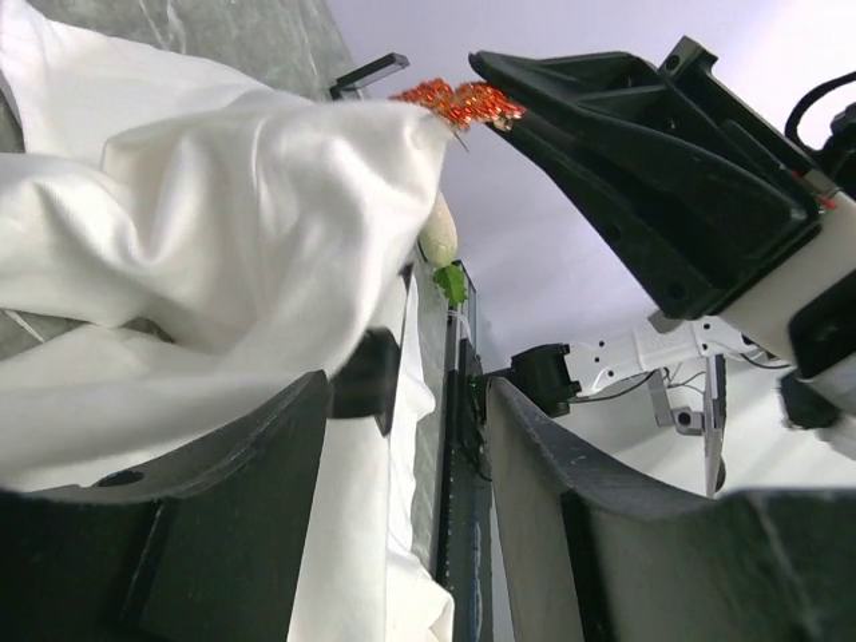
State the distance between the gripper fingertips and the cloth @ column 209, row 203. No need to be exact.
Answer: 0.10 m
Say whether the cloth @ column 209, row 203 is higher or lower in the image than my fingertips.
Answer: higher
